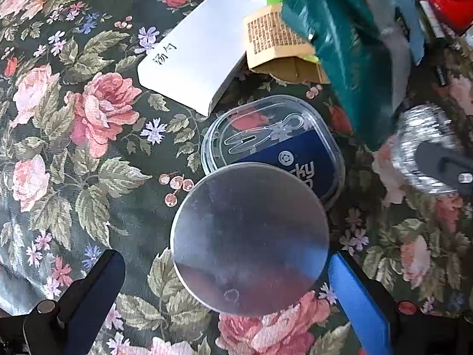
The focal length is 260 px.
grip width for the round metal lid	0.07 m
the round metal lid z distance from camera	0.10 m
